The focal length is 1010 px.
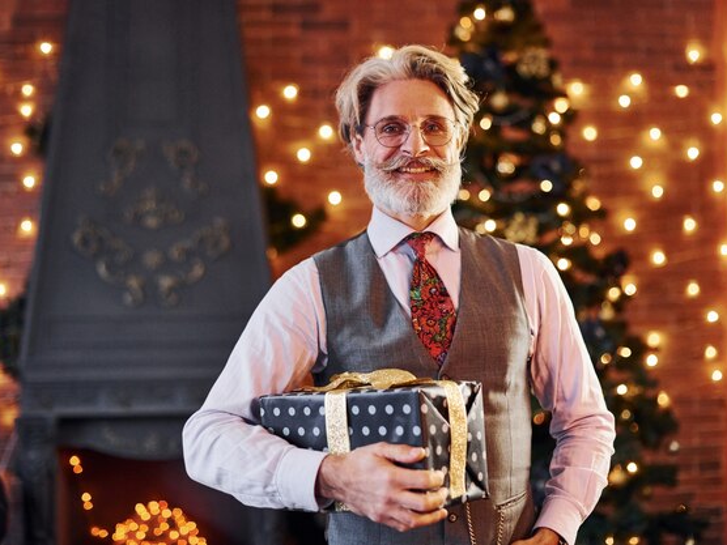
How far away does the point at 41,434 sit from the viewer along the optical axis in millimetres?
3840

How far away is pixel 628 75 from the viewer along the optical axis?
14.9 ft

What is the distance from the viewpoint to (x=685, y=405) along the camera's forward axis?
457 cm

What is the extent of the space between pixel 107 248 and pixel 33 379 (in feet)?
1.87

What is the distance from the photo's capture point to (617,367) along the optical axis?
3.75 m

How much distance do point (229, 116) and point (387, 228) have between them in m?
2.42

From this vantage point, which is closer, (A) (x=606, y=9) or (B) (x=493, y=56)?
(B) (x=493, y=56)

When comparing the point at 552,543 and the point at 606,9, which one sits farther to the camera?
the point at 606,9

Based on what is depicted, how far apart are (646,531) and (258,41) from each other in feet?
8.47

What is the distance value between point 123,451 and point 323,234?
4.05 feet

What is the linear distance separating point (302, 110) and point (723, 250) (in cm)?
198

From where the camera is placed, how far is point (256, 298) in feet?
12.8

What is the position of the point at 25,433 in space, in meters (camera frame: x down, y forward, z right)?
(0.61, 3.84, -1.28)

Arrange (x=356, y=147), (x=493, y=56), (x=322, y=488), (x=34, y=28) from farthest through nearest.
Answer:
(x=34, y=28) → (x=493, y=56) → (x=356, y=147) → (x=322, y=488)

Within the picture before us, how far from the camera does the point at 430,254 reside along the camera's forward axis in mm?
1700

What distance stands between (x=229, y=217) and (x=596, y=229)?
64.5 inches

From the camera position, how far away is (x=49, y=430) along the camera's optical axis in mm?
3842

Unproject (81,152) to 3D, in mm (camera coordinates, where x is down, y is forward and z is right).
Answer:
(-468, 3938, -1097)

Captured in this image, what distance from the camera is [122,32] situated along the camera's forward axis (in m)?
4.01

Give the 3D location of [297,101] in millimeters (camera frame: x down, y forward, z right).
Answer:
(-743, 4397, -287)

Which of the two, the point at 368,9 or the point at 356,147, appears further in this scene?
the point at 368,9

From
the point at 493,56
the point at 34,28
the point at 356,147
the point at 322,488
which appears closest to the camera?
the point at 322,488

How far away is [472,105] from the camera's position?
1.76 meters
